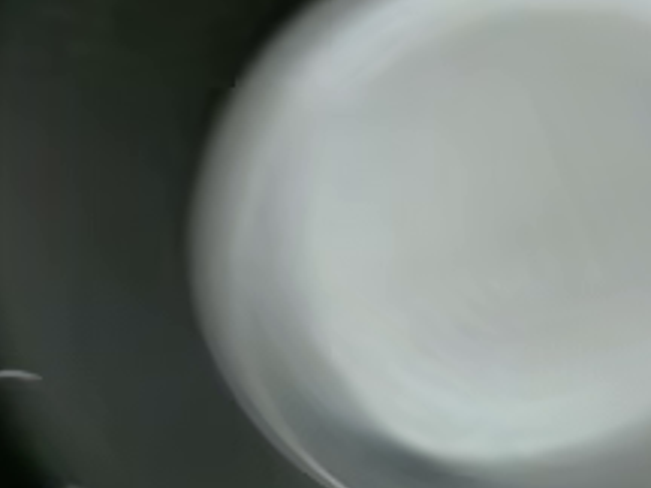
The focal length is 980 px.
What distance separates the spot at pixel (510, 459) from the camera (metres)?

0.318 m

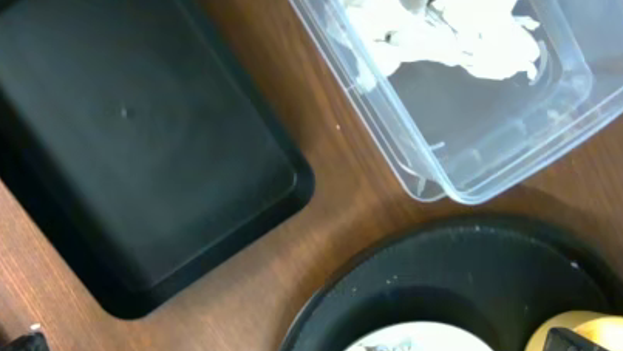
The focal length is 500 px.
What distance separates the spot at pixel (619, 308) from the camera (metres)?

0.462 m

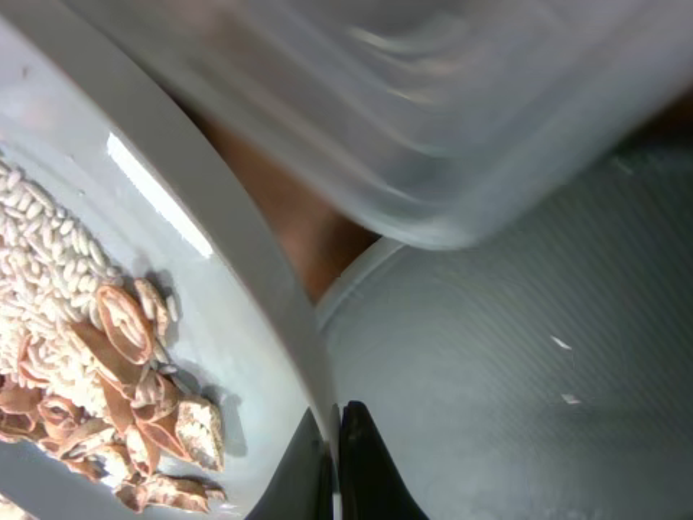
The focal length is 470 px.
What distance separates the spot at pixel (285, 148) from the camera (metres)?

0.219 m

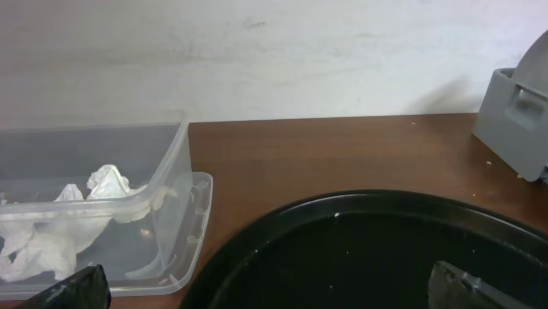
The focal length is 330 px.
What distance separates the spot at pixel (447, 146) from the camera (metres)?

0.515 m

